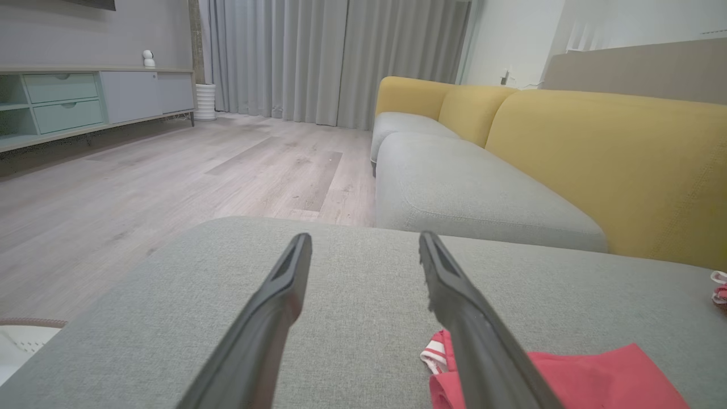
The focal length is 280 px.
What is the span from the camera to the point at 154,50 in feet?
8.112

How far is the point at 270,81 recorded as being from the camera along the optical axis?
352.4 centimetres

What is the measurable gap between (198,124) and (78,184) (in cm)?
171.7

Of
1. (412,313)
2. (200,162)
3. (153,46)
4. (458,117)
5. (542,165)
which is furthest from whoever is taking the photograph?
(153,46)

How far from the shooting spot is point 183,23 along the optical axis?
9.026ft

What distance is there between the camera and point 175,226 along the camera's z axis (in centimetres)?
106.1

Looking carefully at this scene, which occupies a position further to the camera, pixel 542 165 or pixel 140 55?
pixel 140 55

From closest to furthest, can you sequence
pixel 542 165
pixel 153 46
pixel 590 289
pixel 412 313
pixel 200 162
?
pixel 412 313 → pixel 590 289 → pixel 542 165 → pixel 200 162 → pixel 153 46

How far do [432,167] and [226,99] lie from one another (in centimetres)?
366.5

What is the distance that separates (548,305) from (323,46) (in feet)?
12.446

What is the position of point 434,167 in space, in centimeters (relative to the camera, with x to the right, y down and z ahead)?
(24.0, -16.7, 93.0)

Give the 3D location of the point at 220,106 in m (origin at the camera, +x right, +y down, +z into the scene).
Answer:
(-1.909, -1.474, 3.650)

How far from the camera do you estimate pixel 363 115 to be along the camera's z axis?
3.673m

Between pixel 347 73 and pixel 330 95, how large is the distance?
344 millimetres

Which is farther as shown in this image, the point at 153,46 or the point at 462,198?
the point at 153,46

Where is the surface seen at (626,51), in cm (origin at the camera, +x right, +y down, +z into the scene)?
(109.1, -68.8, 108.1)

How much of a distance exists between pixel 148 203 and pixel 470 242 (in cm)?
134.8

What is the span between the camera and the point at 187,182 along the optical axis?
4.759 feet

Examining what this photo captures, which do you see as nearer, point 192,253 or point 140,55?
point 192,253

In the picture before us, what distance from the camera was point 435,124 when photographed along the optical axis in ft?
7.022

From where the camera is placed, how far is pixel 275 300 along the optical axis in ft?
0.246

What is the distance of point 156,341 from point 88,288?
0.765m

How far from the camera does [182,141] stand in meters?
2.169
